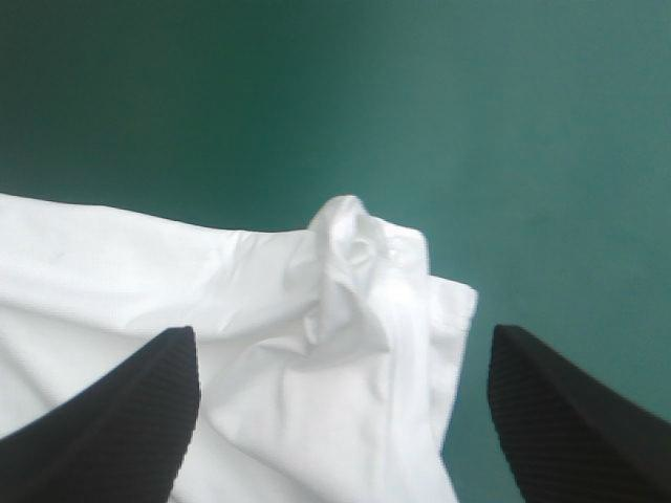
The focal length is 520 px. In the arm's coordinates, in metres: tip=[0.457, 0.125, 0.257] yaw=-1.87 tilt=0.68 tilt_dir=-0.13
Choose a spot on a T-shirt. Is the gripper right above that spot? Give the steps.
T-shirt: pixel (356, 272)
Going straight down, the gripper lands at: (373, 377)
Offset right in the image: about -0.008 m
Offset up in the image: about 0.054 m
Image right, in the arm's axes = (cos(yaw), sin(yaw)) = (cos(-1.87), sin(-1.87)) = (-0.295, -0.956)
Image up, in the arm's axes = (-sin(yaw), cos(yaw)) = (0.956, -0.295)
Move = offset right * image right + offset up * image up = -0.008 * (-0.295, -0.956) + 0.054 * (0.956, -0.295) = (0.054, -0.008) m
New position = tip + move = (0.457, 0.125) + (0.054, -0.008) = (0.511, 0.117) m
Length of the move = sqrt(0.054^2 + (-0.008)^2) = 0.055 m
Lined up (within 0.02 m)? 0.055 >= 0.02, so no
